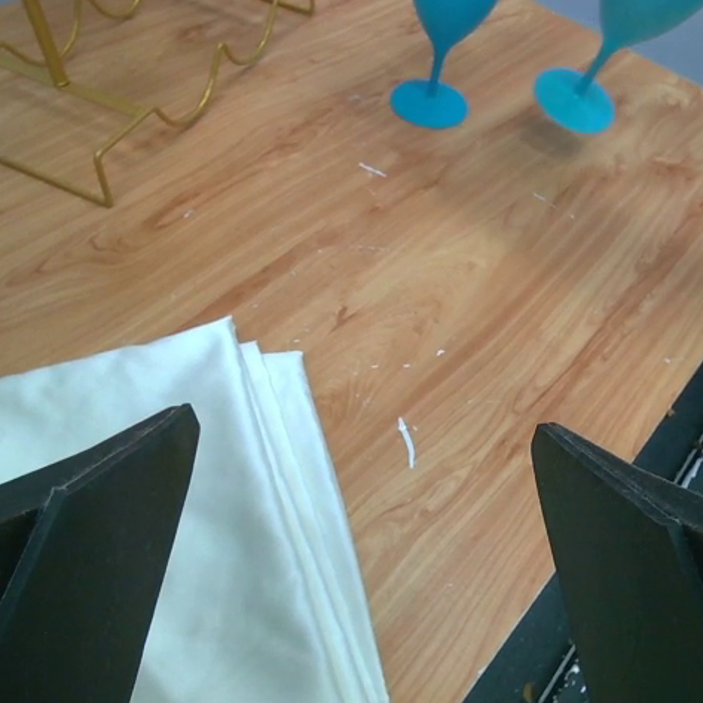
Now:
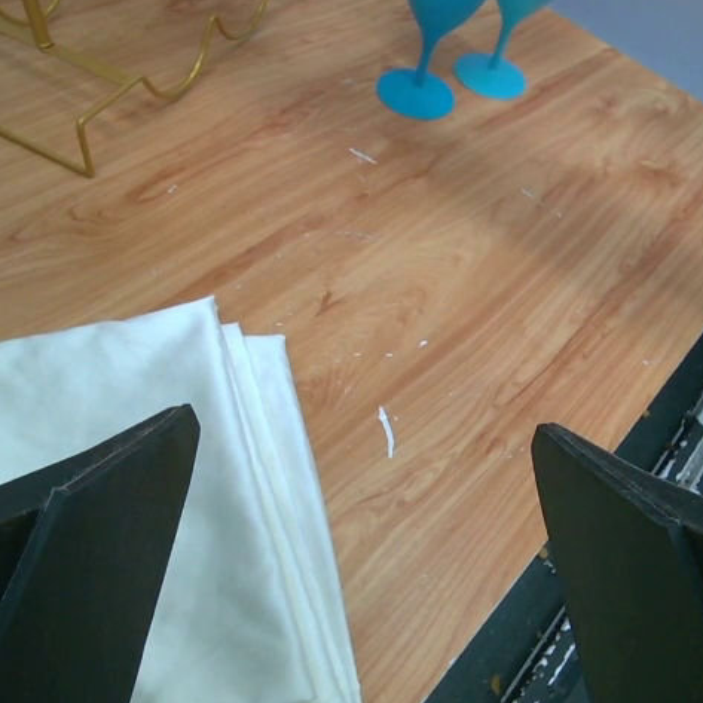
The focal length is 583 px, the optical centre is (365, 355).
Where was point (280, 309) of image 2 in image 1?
[296, 326]
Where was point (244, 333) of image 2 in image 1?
[262, 351]
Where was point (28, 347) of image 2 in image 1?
[56, 374]
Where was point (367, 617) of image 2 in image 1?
[394, 628]
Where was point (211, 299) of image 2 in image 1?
[229, 319]
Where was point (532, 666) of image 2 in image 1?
[564, 673]
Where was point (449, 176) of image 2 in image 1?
[460, 184]
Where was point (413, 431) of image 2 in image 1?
[434, 441]
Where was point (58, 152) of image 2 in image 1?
[78, 185]
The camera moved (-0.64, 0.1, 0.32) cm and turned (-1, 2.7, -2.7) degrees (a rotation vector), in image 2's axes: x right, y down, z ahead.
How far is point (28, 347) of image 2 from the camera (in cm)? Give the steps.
In image 1: (56, 374)
Lens distortion: small
With the camera's turn undone = (56, 374) rotated by (1, -2.7, 2.7) degrees = (20, 349)
Disparity in x = 20 - 28 = -8 px, too small to triangulate
Estimated depth ≈ 32.2 cm
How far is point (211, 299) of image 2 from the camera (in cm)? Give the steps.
In image 1: (229, 319)
Lens distortion: small
With the camera's turn undone = (229, 319) rotated by (1, -2.7, 2.7) degrees = (202, 301)
Disparity in x = 202 - 211 = -9 px, too small to triangulate
Estimated depth ≈ 35.2 cm
